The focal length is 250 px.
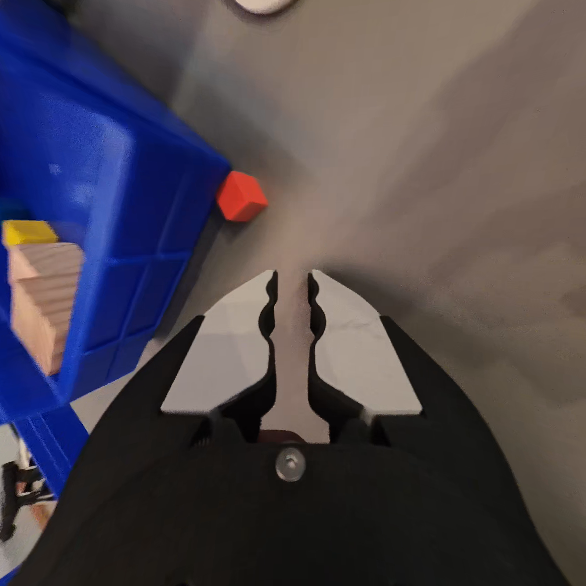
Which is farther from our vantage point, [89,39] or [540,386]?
[89,39]

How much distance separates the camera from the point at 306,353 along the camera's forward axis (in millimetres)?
169

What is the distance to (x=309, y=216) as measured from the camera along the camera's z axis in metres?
0.146

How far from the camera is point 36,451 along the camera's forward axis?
606 millimetres

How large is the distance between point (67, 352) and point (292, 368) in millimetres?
145

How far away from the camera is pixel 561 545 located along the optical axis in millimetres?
124

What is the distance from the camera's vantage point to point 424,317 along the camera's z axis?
131 millimetres

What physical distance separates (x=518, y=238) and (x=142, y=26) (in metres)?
0.261

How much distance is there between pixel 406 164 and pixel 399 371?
0.100 m

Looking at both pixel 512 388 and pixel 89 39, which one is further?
pixel 89 39

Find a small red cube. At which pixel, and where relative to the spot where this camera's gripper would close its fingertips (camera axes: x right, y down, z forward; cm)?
[242, 196], offset (-2.9, -4.4, -0.3)

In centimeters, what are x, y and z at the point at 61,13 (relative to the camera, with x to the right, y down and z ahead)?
(-18.5, -22.3, 19.6)

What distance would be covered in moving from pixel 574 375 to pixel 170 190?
0.199 metres

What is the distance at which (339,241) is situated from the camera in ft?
0.465

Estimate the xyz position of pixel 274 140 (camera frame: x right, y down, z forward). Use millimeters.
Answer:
(-11, -90, 145)

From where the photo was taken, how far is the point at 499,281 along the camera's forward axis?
113mm

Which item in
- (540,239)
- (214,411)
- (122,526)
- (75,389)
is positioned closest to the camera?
(122,526)

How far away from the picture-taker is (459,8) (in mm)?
99

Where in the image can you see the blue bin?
(95, 190)
